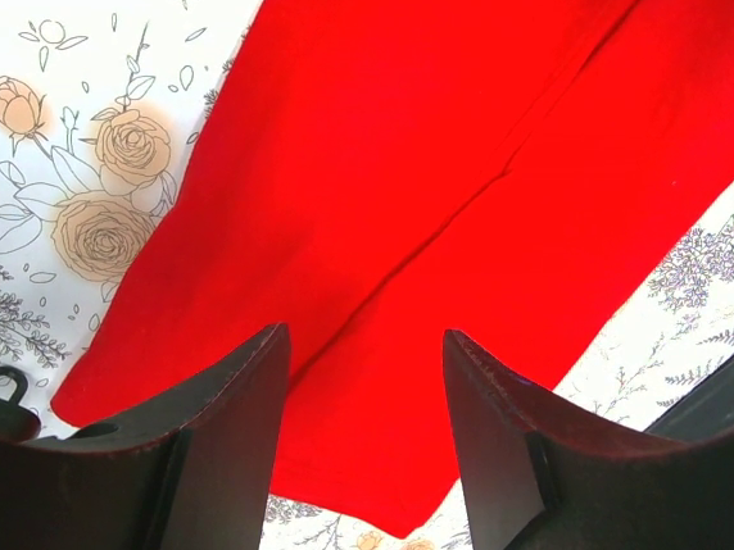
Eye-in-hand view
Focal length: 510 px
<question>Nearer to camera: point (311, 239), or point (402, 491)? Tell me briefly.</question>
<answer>Between point (311, 239) and point (402, 491), the one more in the foreground is point (311, 239).</answer>
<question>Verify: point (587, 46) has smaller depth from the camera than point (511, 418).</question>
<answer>No</answer>
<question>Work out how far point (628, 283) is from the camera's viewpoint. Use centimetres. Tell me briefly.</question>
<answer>The distance between the lens and point (628, 283) is 27.4 cm.</answer>
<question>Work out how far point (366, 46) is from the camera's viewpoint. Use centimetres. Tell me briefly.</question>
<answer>The distance between the lens and point (366, 46) is 19.1 cm.</answer>
